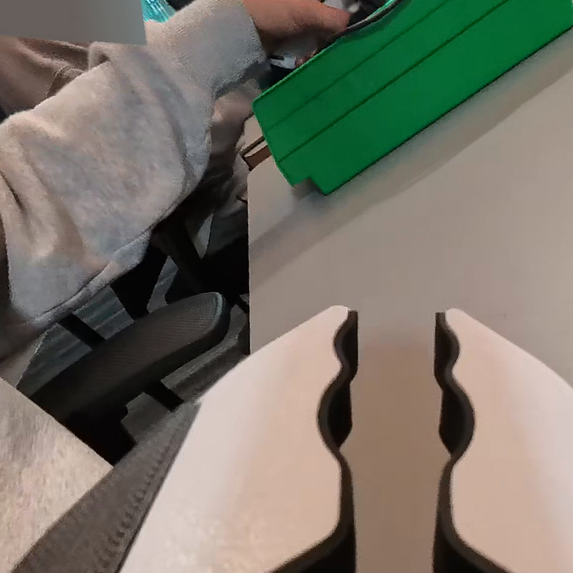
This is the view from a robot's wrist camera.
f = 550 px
(1) From the camera's point of view, how much farther is the point at column 387, row 175 than the point at column 399, row 252? (in cm)
Solution: 11.2 centimetres
(2) how far away is the point at column 94, row 142 from the camera in this shot
(in cm)
Solution: 49.2 centimetres
(3) What's the camera depth reading for the point at column 216, row 170? (in cm)
Solution: 107.8 centimetres
(4) distance the point at column 399, row 252 and the point at column 94, row 142
(in cm)
Solution: 27.0 centimetres
